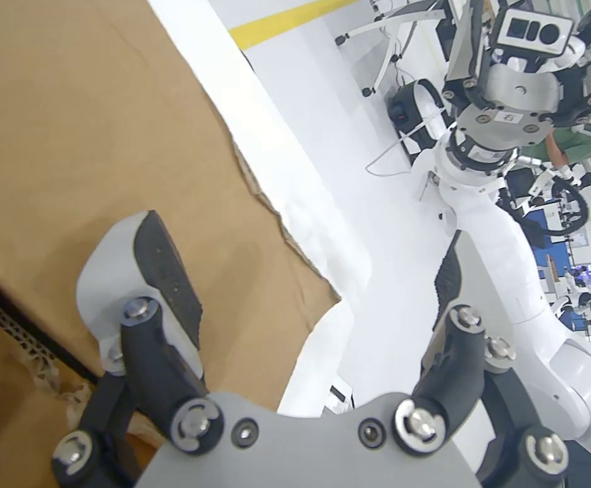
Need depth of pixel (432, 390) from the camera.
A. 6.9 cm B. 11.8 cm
A. 6.9 cm
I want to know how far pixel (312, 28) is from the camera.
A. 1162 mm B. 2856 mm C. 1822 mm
C. 1822 mm
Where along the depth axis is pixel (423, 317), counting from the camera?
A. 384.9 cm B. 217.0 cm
B. 217.0 cm
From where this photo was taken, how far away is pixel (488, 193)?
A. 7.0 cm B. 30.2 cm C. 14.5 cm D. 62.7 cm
B. 30.2 cm
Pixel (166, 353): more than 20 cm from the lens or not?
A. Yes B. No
B. No
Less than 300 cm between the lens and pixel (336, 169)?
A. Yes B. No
A. Yes
